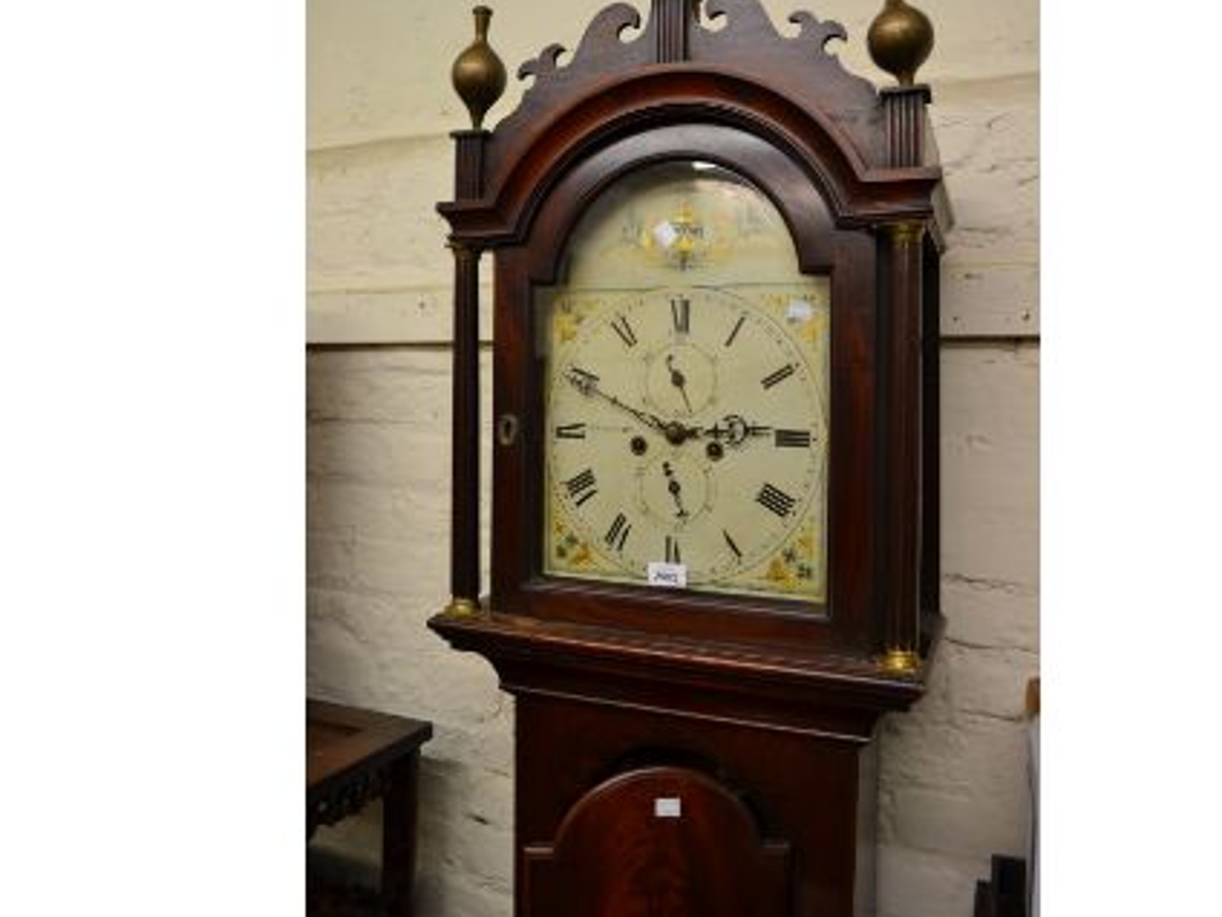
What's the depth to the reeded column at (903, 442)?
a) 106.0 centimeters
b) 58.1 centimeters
a)
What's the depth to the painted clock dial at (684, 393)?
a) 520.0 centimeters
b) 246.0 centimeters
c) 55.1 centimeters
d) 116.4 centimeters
d)
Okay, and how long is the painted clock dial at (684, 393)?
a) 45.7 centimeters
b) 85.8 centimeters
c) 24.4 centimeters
a)
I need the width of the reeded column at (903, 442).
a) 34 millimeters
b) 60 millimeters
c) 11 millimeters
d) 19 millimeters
a)
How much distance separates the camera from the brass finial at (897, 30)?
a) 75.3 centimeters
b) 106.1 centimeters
b)
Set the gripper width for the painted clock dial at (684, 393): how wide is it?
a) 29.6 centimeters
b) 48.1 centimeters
a)
